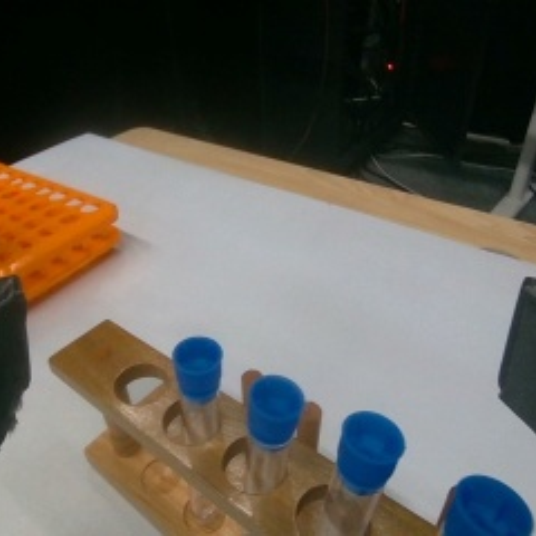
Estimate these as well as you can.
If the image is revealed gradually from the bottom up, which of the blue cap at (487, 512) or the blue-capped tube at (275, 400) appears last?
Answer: the blue-capped tube
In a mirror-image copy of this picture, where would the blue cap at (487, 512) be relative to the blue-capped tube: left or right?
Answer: left
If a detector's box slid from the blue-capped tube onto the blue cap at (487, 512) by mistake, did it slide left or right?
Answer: right
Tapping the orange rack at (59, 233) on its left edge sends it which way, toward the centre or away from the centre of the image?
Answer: toward the centre
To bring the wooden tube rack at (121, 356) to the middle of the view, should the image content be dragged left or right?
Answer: right
